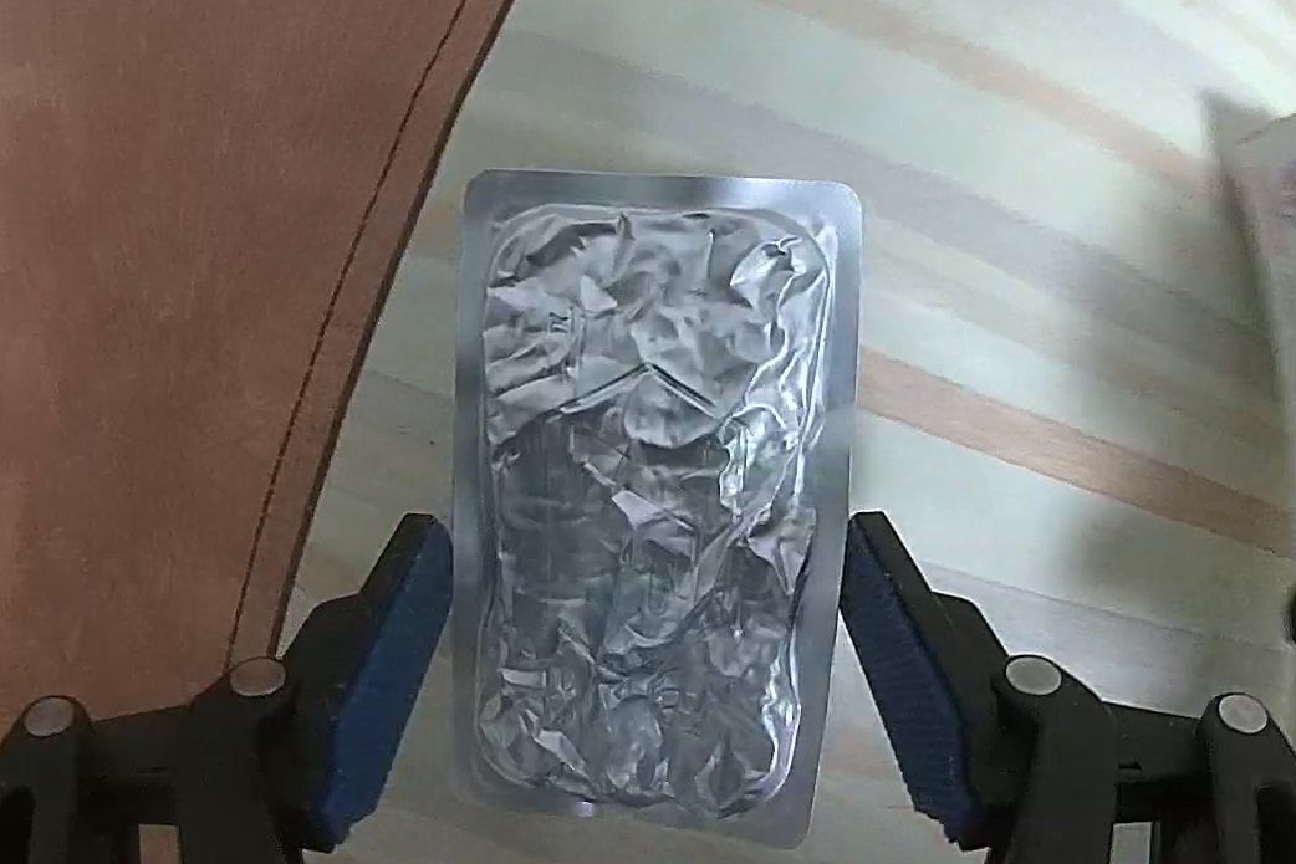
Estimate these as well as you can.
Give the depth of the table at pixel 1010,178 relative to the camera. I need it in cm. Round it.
20
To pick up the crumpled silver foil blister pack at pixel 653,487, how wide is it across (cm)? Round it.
7
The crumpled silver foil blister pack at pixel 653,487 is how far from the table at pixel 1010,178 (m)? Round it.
0.14
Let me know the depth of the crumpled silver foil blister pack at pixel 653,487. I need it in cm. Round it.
13
